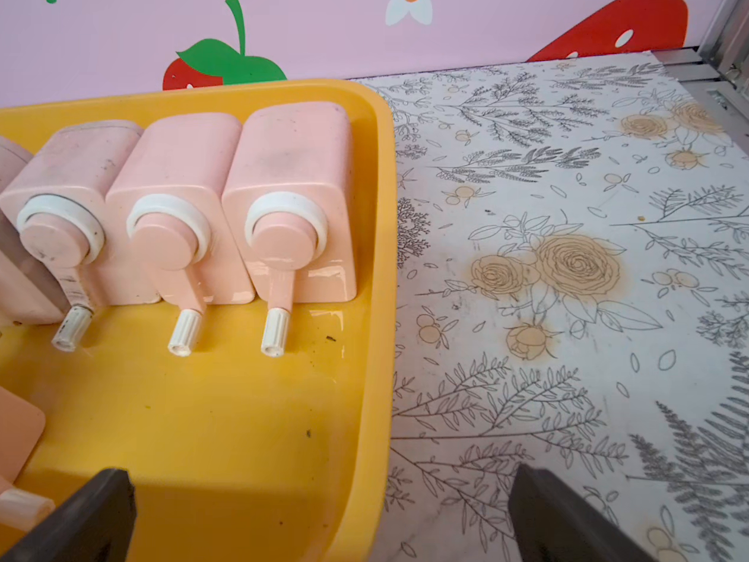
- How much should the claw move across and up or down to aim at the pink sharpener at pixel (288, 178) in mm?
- left 14 millimetres / up 46 millimetres
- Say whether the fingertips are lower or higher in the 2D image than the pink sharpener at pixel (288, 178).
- lower
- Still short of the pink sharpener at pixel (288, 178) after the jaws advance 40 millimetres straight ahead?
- yes
